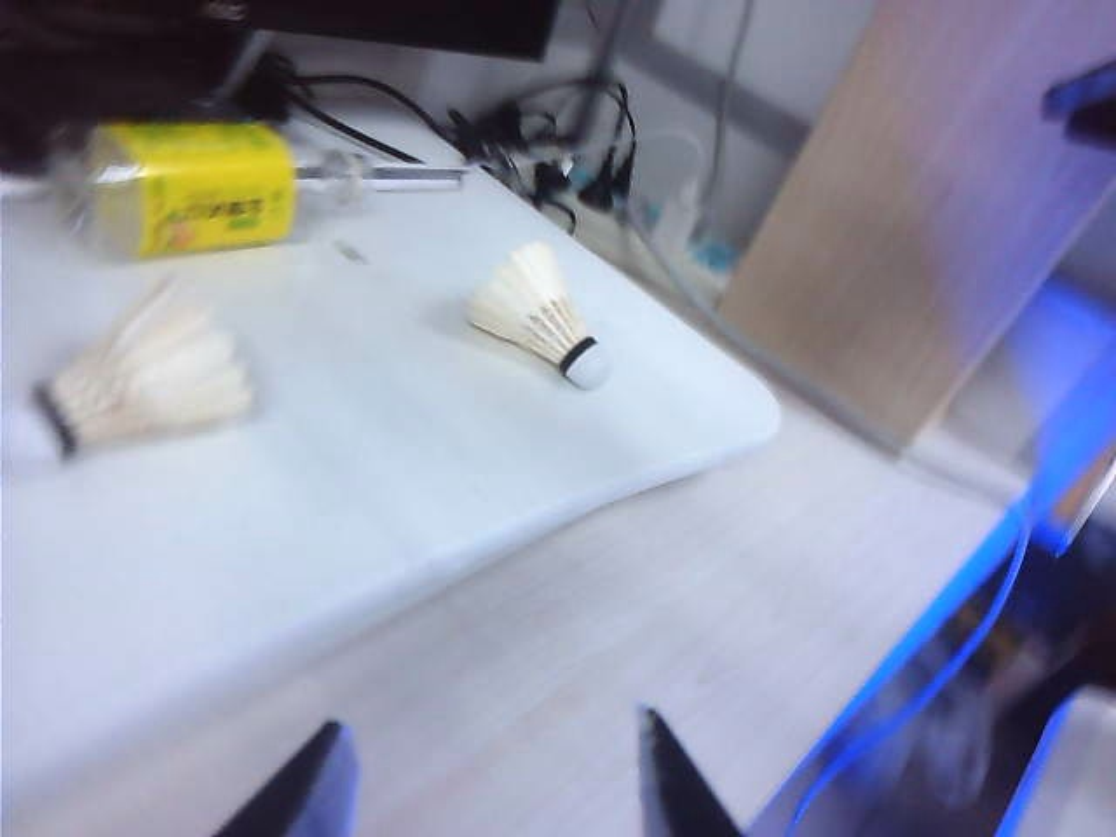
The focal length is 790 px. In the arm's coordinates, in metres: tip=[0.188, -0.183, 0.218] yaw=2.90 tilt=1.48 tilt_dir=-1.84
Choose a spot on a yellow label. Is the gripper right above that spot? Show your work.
Yellow label: at (215, 182)
Where the gripper would land: below the picture
Gap right in the picture ~ -0.157 m
Gap up in the picture ~ 0.346 m
Picture right, in the arm's axes = (cos(yaw), sin(yaw)) = (cos(2.90), sin(2.90)) = (-0.971, 0.239)
Picture up, in the arm's axes = (-sin(yaw), cos(yaw)) = (-0.239, -0.971)
Move = gap right * picture right + gap up * picture up = -0.157 * (-0.971, 0.239) + 0.346 * (-0.239, -0.971) = (0.070, -0.373) m
New position = tip + move = (0.188, -0.183) + (0.070, -0.373) = (0.258, -0.556) m
Length of the move = sqrt(0.070**2 + (-0.373)**2) = 0.380 m
Lined up (within 0.02 m)? 0.380 >= 0.02, so no
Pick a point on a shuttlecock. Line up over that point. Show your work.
Shuttlecock: at (164, 374)
Where the gripper would land: below the picture
Gap right in the picture ~ -0.120 m
Gap up in the picture ~ 0.199 m
Picture right, in the arm's axes = (cos(yaw), sin(yaw)) = (cos(2.90), sin(2.90)) = (-0.971, 0.239)
Picture up, in the arm's axes = (-sin(yaw), cos(yaw)) = (-0.239, -0.971)
Move = gap right * picture right + gap up * picture up = -0.120 * (-0.971, 0.239) + 0.199 * (-0.239, -0.971) = (0.069, -0.222) m
New position = tip + move = (0.188, -0.183) + (0.069, -0.222) = (0.257, -0.405) m
Length of the move = sqrt(0.069**2 + (-0.222)**2) = 0.232 m
Lined up already (within 0.02 m)? 0.232 >= 0.02, so no
